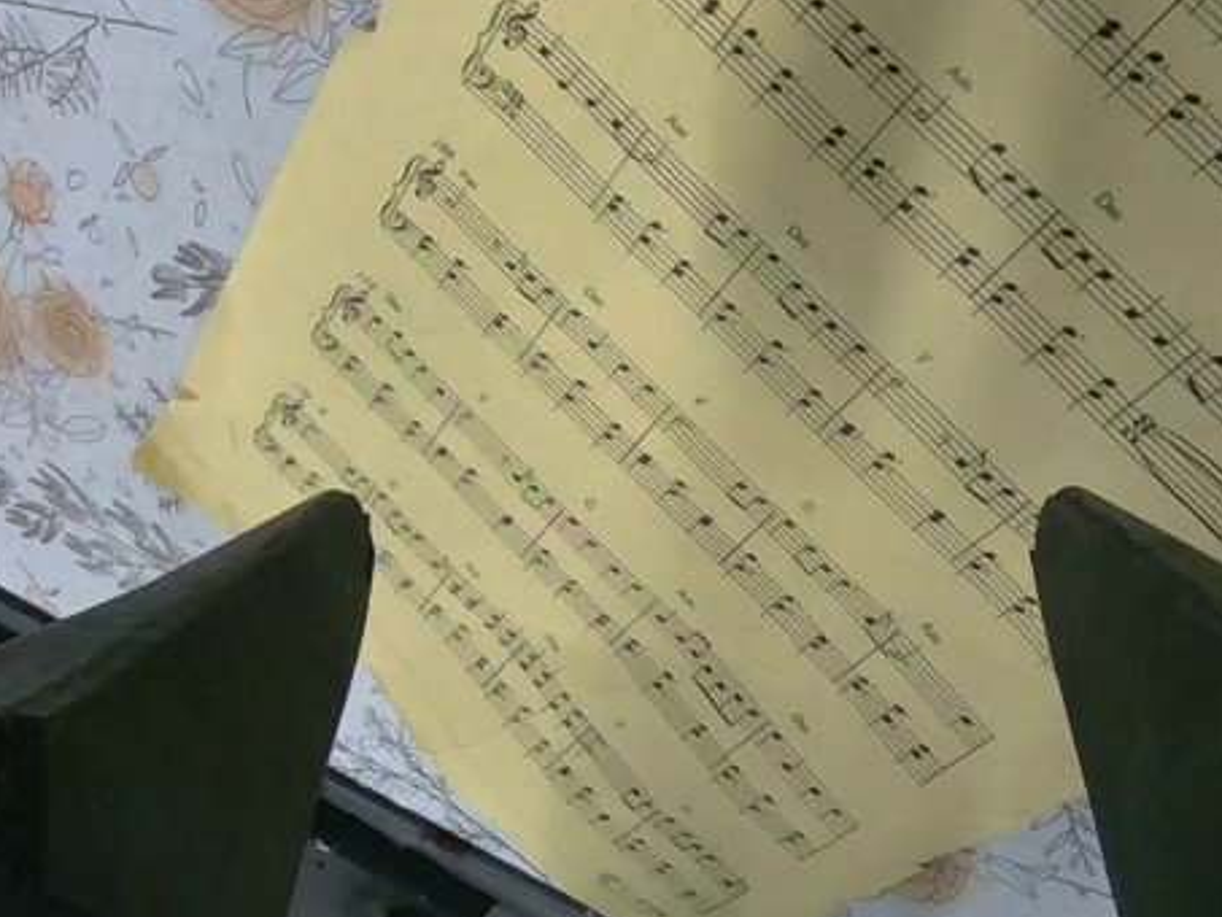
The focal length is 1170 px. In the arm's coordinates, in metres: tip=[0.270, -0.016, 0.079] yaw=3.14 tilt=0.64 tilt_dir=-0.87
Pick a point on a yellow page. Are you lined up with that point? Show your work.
Yellow page: at (958, 195)
Where the gripper would land, going straight down: (885, 324)
Offset right in the picture ≈ 0.012 m
Offset up in the picture ≈ 0.025 m
Picture right, in the arm's axes = (cos(yaw), sin(yaw)) = (cos(3.14), sin(3.14)) = (-1.000, 0.002)
Picture up, in the arm's axes = (-sin(yaw), cos(yaw)) = (-0.002, -1.000)
Move = offset right · picture right + offset up · picture up = 0.012 · (-1.000, 0.002) + 0.025 · (-0.002, -1.000) = (-0.012, -0.025) m
New position = tip + move = (0.270, -0.016) + (-0.012, -0.025) = (0.258, -0.041) m
Distance to move = √((-0.012)² + (-0.025)²) = 0.028 m
Lined up (within 0.02 m)? 0.028 ≥ 0.02, so no
